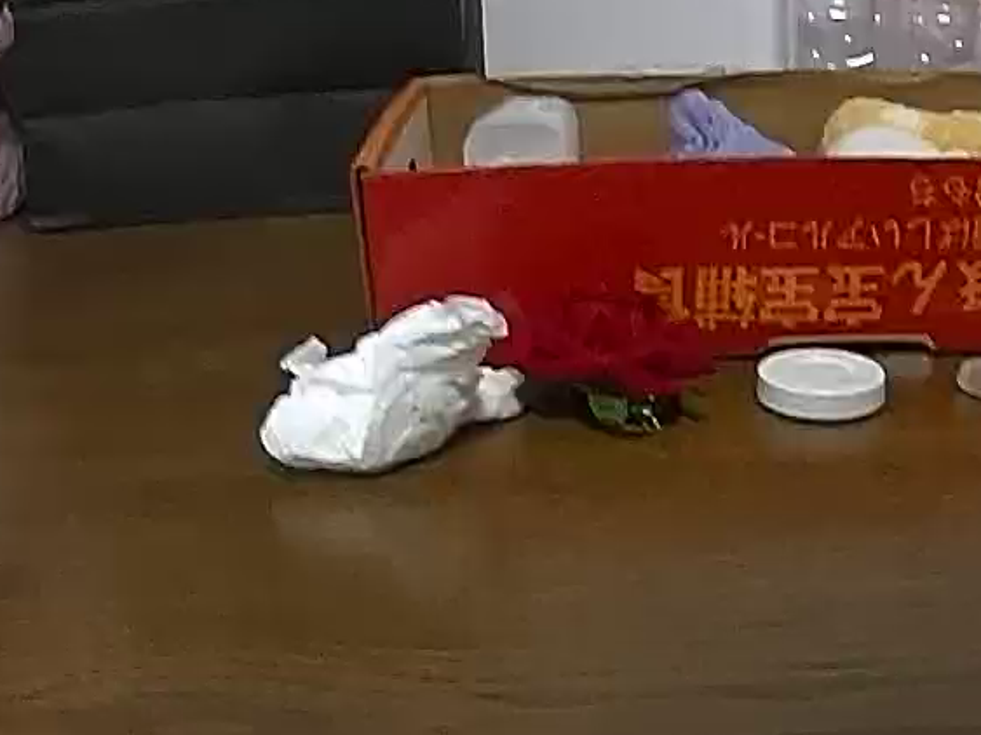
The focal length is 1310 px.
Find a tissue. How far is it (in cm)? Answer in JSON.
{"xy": [389, 385], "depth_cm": 35.1}
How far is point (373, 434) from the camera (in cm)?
35.2
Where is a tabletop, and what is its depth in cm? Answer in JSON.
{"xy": [589, 669], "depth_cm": 27.6}
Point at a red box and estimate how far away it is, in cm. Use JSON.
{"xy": [816, 260], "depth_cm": 42.1}
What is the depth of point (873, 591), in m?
0.30
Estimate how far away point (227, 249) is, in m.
0.61
